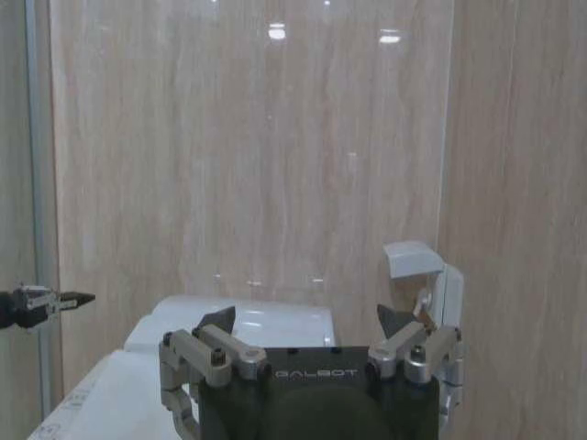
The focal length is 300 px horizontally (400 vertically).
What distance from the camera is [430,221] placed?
30.16 inches

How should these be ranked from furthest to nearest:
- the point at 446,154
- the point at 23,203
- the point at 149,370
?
the point at 23,203 → the point at 446,154 → the point at 149,370

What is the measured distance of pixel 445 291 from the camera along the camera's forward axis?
2.082 ft

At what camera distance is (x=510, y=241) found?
48.7 cm

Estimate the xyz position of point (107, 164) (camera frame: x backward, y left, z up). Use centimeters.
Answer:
(-82.3, 52.0, 12.5)

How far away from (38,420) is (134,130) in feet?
2.254

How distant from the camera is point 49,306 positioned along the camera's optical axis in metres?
0.536

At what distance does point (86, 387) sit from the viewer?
1.826 feet

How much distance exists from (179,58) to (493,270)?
807 millimetres

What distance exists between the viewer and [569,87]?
392mm

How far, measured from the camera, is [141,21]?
80.3cm

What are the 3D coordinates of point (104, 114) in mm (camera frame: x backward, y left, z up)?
(-813, 525, 227)

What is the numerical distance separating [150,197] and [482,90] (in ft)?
2.672

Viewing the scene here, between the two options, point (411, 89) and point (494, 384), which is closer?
point (494, 384)

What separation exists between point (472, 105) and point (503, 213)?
212mm

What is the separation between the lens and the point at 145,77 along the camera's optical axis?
0.796m

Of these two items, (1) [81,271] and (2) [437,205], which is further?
(1) [81,271]

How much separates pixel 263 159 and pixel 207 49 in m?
0.260

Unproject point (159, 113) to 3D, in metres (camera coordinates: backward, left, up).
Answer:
(-0.799, 0.367, 0.224)

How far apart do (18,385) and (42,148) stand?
492mm

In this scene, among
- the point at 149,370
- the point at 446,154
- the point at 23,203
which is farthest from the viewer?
the point at 23,203

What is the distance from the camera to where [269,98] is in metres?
0.772

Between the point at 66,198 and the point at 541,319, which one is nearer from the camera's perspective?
the point at 541,319
